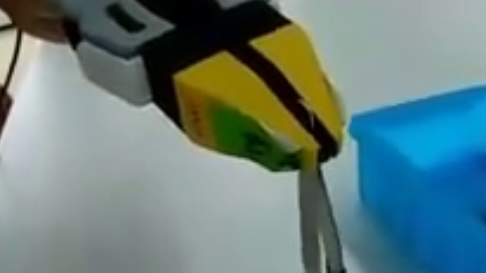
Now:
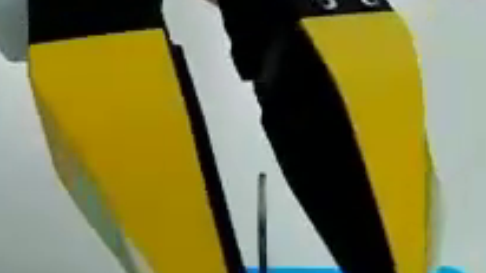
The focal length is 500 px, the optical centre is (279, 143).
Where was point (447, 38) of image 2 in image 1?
[392, 11]
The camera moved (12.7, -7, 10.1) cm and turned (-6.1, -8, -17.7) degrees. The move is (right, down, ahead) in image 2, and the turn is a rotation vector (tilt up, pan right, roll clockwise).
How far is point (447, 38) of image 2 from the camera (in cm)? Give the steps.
In image 1: (392, 11)
Lens distortion: too large to triangulate
Estimated depth ≈ 53.4 cm
